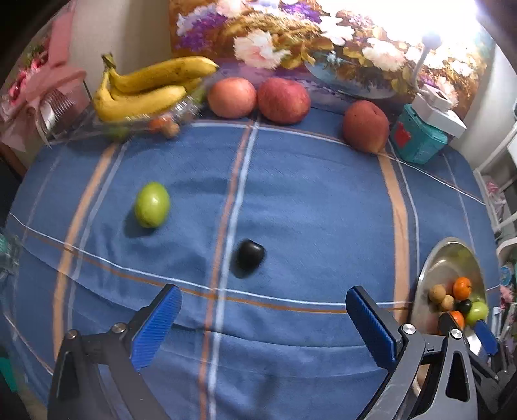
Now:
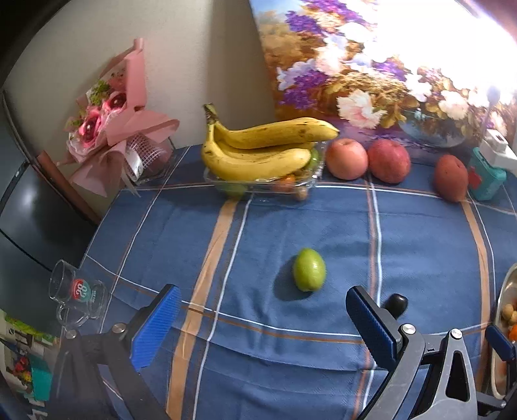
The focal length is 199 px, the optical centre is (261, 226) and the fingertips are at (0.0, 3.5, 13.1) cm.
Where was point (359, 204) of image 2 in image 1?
[230, 140]
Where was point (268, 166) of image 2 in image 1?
[139, 104]
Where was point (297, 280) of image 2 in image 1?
[137, 215]
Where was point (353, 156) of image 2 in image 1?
[235, 92]
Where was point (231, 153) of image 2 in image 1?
[118, 97]
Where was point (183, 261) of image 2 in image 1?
[66, 204]
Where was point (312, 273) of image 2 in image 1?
[150, 206]
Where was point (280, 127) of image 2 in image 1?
[159, 66]
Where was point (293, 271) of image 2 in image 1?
[136, 206]
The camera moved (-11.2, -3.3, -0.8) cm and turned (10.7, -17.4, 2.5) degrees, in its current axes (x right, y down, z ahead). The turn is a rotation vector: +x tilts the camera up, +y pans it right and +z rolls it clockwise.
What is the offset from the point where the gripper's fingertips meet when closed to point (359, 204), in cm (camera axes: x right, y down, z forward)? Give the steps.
In image 1: (230, 140)
Lens distortion: too large to triangulate
Depth by eye ~ 27.1 cm
Right of the camera ~ 14.6 cm
Down from the camera ~ -3.4 cm
Offset = (right, down, depth) - fingertips = (14.6, -3.4, 27.1) - (0.0, 3.5, 13.1) = (14.6, -6.9, 14.0) cm
Between the fingers? no
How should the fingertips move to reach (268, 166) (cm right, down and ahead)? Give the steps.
In image 1: (139, 104)
Lens distortion: too large to triangulate
Depth by eye ~ 26.8 cm
Right of the camera ~ 1.0 cm
Down from the camera ~ -8.5 cm
Offset = (right, down, depth) - fingertips = (1.0, -8.5, 26.8) - (0.0, 3.5, 13.1) = (1.0, -12.0, 13.7) cm
Between the fingers? no
